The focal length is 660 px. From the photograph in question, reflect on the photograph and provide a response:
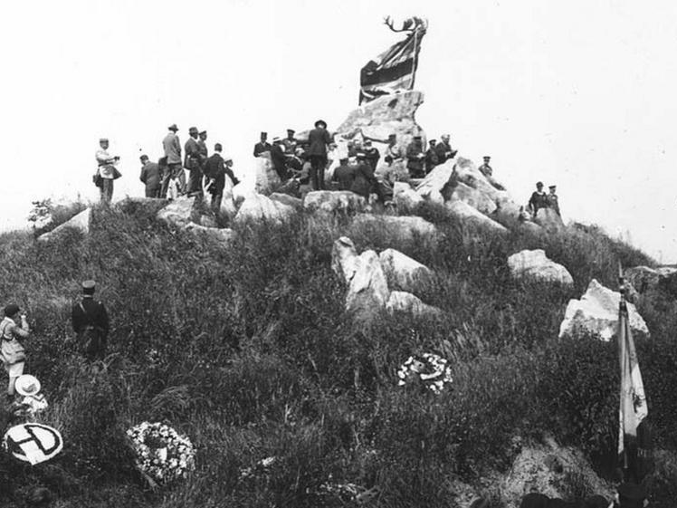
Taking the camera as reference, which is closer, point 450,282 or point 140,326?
point 140,326

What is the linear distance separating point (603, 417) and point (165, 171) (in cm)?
1284

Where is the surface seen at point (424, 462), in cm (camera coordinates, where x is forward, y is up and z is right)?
(775, -245, 102)

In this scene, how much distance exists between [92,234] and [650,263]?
54.2 feet

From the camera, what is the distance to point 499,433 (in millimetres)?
8776

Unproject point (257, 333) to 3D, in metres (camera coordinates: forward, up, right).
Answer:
(10.54, -1.26, -1.28)

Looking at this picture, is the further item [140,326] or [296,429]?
[140,326]

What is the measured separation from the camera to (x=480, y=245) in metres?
14.7

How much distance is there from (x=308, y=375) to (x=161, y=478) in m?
3.06

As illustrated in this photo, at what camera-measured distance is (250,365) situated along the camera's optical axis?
30.6ft

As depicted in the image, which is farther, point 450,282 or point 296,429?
point 450,282

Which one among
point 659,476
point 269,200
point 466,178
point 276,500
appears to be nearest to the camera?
point 276,500

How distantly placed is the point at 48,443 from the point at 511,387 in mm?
6003

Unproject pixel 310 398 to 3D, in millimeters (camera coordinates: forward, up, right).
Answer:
(8953, -1959, -371)

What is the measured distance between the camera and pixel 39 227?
56.1ft

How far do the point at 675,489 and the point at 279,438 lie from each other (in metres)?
5.25

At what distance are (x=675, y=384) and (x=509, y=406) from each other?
308cm

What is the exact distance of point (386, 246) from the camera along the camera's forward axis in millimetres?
14623

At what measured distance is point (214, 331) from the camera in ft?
33.7

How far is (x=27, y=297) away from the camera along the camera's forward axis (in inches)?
464

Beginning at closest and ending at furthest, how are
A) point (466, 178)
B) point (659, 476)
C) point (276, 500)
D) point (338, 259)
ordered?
point (276, 500) → point (659, 476) → point (338, 259) → point (466, 178)

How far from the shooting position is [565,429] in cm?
924

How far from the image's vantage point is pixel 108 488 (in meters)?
6.90
